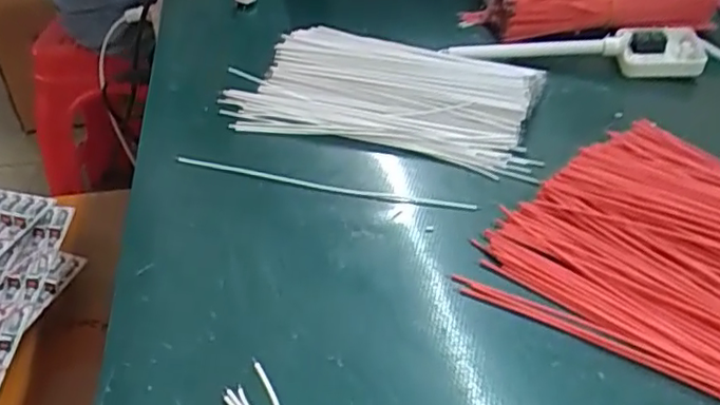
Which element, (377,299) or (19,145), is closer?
(377,299)

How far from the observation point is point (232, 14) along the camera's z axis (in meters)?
0.503

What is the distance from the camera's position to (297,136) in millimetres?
344

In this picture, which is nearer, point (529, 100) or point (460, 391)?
point (460, 391)

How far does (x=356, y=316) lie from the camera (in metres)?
0.243

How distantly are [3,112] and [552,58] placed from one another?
2.026m

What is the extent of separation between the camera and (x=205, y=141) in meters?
0.335

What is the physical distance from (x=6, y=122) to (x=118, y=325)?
80.09 inches

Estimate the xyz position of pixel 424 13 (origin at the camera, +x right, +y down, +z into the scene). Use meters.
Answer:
(0.070, -0.205, 0.704)

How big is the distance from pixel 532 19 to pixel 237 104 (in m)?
0.212

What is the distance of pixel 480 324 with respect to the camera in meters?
0.238

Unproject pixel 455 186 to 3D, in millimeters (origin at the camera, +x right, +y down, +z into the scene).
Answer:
(46, -8, 313)

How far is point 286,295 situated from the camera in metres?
0.248

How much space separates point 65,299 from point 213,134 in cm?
39.6

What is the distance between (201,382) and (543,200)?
16.5 cm

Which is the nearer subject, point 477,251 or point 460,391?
point 460,391

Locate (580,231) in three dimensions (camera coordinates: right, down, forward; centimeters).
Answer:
(9.3, 1.2, 27.4)

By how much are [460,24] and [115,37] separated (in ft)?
2.359

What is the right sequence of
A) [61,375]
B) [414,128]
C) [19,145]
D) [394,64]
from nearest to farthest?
[414,128]
[394,64]
[61,375]
[19,145]

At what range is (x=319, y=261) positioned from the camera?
0.879ft

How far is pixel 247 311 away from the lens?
0.794 feet

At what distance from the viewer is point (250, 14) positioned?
0.494 m

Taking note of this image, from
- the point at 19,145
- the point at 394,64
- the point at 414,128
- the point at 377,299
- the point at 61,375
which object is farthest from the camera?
the point at 19,145
